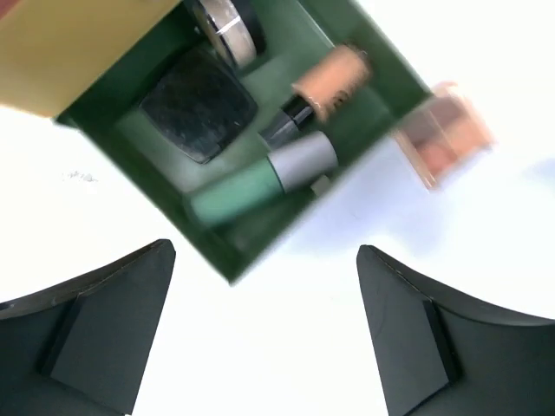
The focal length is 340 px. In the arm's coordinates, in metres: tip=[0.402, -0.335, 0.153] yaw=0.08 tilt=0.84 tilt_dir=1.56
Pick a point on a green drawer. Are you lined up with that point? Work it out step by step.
Green drawer: pixel (303, 28)
Spot straight below the gripper: (254, 224)
Gap right in the picture ≈ 0.039 m
Gap up in the picture ≈ 0.156 m
Picture right, in the arm's axes = (cos(yaw), sin(yaw)) = (cos(0.08), sin(0.08)) = (0.997, 0.080)
Picture up, in the arm's axes = (-sin(yaw), cos(yaw)) = (-0.080, 0.997)
Move = gap right × picture right + gap up × picture up = 0.039 × (0.997, 0.080) + 0.156 × (-0.080, 0.997) = (0.026, 0.159) m
Goal = tip + move = (0.402, -0.335) + (0.026, 0.159) = (0.428, -0.176) m
Length of the move = √(0.026² + 0.159²) = 0.161 m
Lined up (within 0.02 m)? 0.161 ≥ 0.02, so no
